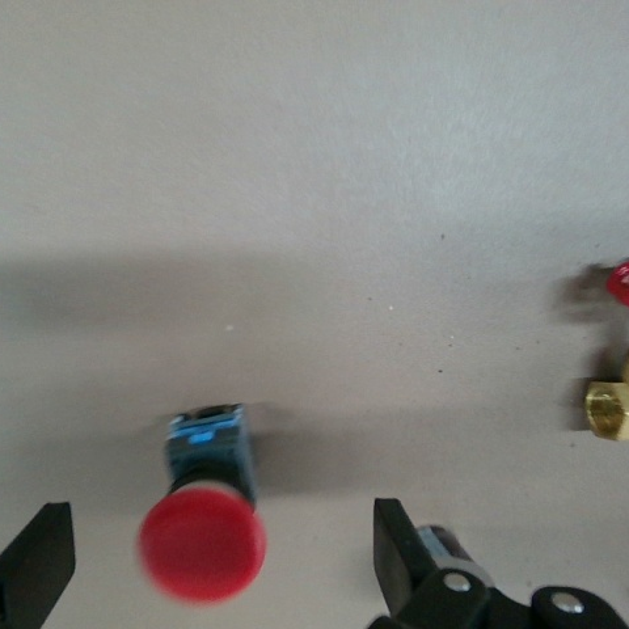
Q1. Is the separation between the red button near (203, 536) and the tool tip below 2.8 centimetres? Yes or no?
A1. Yes.

